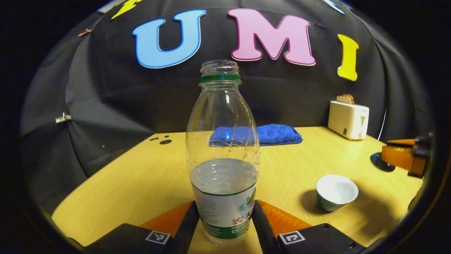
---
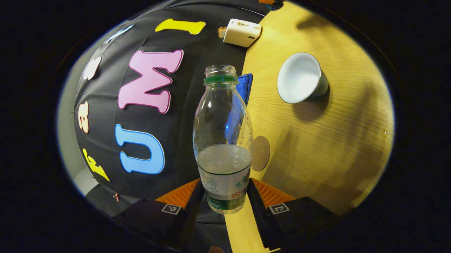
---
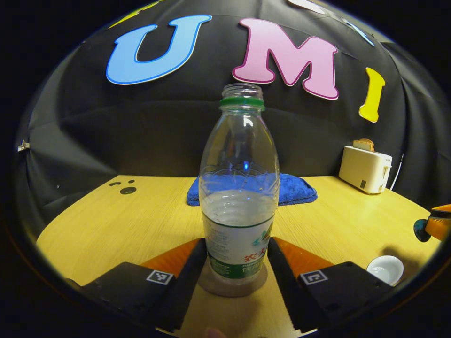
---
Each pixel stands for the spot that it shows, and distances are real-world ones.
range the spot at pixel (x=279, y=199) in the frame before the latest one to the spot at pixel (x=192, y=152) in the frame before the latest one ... 529 mm.
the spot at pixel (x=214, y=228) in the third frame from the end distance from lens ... 96 mm.
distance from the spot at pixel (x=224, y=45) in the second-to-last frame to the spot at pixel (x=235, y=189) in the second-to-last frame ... 672 mm.
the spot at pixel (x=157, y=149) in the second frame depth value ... 472 mm.
